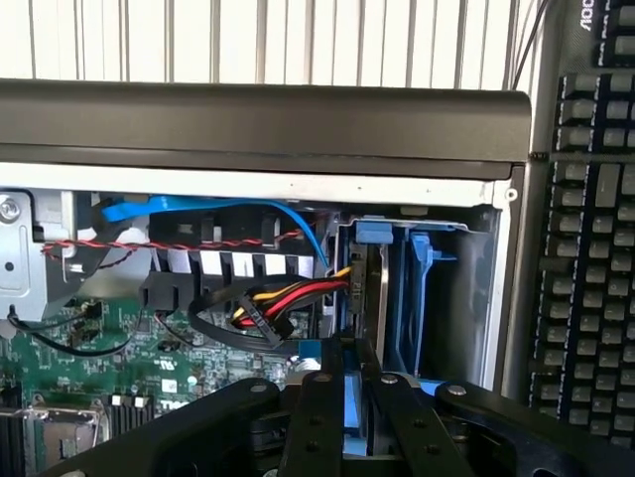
Operator: Is pixel (162, 149) less than 36 centimetres away from where the picture was taken?
Robot: Yes.
Operator: How far is pixel (505, 31) from where the picture was taken?
Robot: 31.8 centimetres.
Operator: Does the black keyboard at (585, 249) sit beyond the 40 centimetres mark from the camera?
Robot: No.
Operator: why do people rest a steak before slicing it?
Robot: Resting helps the meat hold on to its juices so less runs out when it's cut.
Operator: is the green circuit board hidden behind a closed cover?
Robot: No, it's exposed.
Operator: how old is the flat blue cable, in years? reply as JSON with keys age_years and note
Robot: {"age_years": null, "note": "can't tell the cable's age from a photo"}
Operator: Of the upright blue carrier at (417, 299) and pixel (433, 150), which one is farther from the camera?
Robot: The upright blue carrier at (417, 299).
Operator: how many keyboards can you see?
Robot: There is one keyboard, along the right edge.
